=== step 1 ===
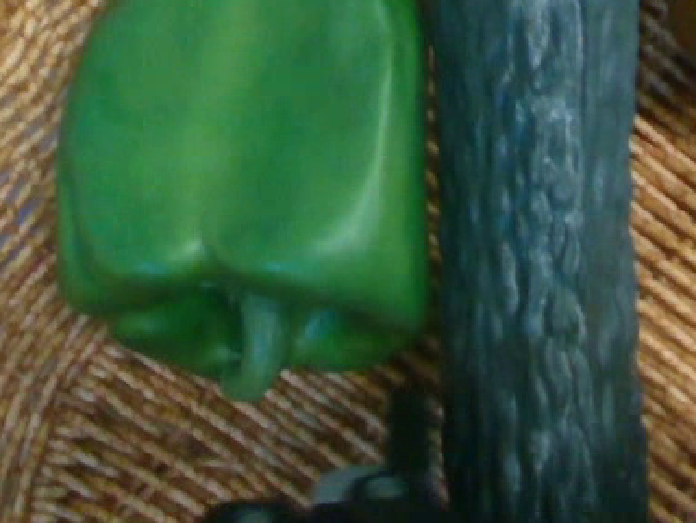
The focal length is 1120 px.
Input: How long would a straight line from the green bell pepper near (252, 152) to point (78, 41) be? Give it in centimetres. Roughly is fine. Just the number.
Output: 6
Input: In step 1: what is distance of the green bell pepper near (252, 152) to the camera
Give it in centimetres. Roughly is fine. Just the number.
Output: 19
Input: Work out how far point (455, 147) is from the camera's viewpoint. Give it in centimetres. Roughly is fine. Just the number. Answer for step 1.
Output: 19
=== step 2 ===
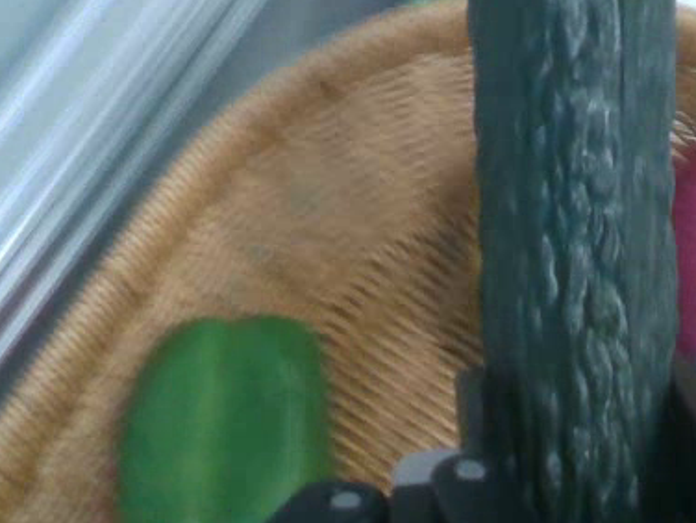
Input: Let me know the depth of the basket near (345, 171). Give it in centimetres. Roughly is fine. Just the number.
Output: 38
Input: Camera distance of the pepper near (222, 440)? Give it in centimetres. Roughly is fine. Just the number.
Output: 34
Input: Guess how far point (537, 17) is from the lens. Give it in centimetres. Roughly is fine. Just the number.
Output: 15
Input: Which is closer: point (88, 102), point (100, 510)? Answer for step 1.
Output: point (88, 102)
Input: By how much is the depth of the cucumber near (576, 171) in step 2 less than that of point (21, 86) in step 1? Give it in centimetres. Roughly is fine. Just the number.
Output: 6
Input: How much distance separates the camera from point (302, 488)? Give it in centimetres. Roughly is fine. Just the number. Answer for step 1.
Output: 23
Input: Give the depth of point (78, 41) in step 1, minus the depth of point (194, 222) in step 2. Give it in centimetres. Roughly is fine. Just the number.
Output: -15
